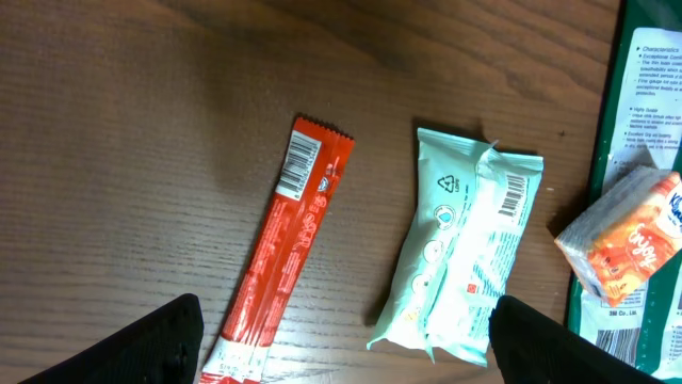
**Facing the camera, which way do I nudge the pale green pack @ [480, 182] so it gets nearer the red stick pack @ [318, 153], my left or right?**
right

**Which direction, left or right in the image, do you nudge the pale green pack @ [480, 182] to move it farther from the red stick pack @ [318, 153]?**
right

